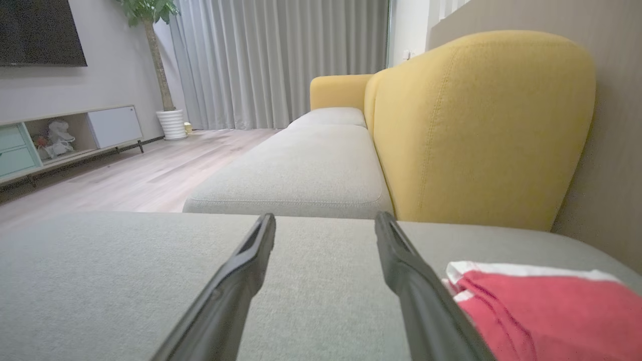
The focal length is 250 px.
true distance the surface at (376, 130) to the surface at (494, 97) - 87.9 centimeters
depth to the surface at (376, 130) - 126.9 centimeters
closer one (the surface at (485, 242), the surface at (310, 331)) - the surface at (310, 331)
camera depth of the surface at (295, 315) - 24.1 centimeters
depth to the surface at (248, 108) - 367.1 centimeters
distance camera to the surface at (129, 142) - 240.6 centimeters
